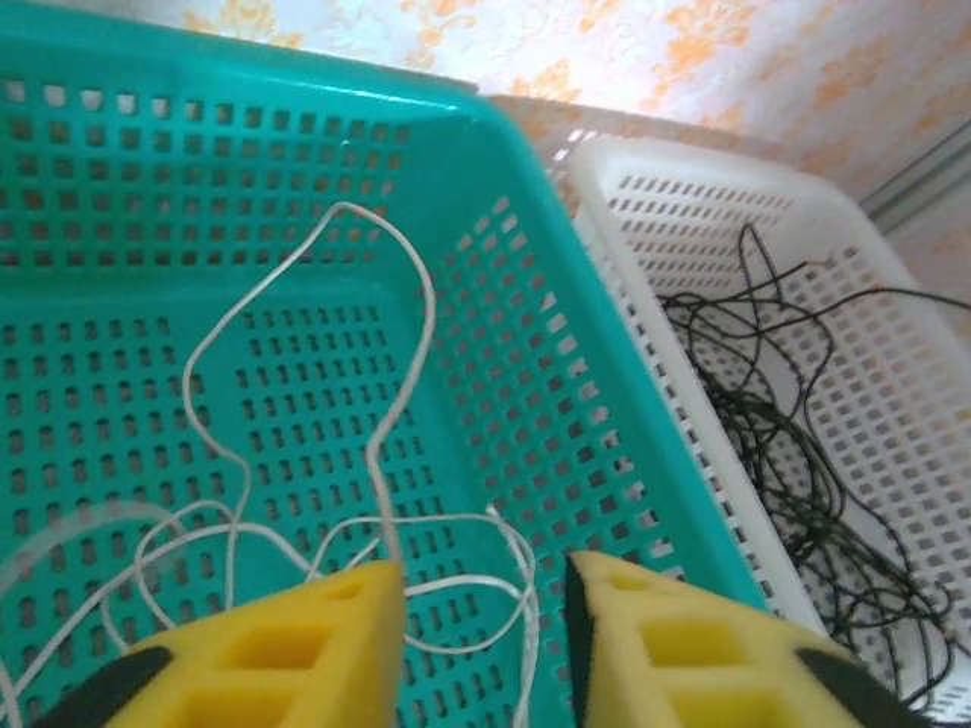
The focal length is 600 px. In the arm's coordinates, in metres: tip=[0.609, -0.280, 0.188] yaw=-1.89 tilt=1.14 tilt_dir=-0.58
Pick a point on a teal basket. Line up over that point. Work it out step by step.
Teal basket: at (173, 160)
Where the gripper would land: (276, 695)
Gap right in the image ≈ -0.086 m
Gap up in the image ≈ 0.170 m
Image right, in the arm's axes = (cos(yaw), sin(yaw)) = (cos(-1.89), sin(-1.89)) = (-0.314, -0.949)
Image up, in the arm's axes = (-sin(yaw), cos(yaw)) = (0.949, -0.314)
Move = gap right × image right + gap up × image up = -0.086 × (-0.314, -0.949) + 0.170 × (0.949, -0.314) = (0.188, 0.028) m
Target = tip + move = (0.609, -0.280) + (0.188, 0.028) = (0.797, -0.252) m
Length of the move = √(0.188² + 0.028²) = 0.190 m
Lined up before the move (within 0.02 m)? 0.190 ≥ 0.02, so no
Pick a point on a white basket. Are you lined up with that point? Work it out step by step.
White basket: at (665, 205)
Where the gripper would land: (276, 695)
Gap right in the image ≈ 0.159 m
Gap up in the image ≈ 0.255 m
Image right, in the arm's axes = (cos(yaw), sin(yaw)) = (cos(-1.89), sin(-1.89)) = (-0.314, -0.949)
Image up, in the arm's axes = (-sin(yaw), cos(yaw)) = (0.949, -0.314)
Move = gap right × image right + gap up × image up = 0.159 × (-0.314, -0.949) + 0.255 × (0.949, -0.314) = (0.192, -0.231) m
Target = tip + move = (0.609, -0.280) + (0.192, -0.231) = (0.801, -0.511) m
Length of the move = √(0.192² + (-0.231)²) = 0.300 m
Lined up (within 0.02 m)? 0.300 ≥ 0.02, so no
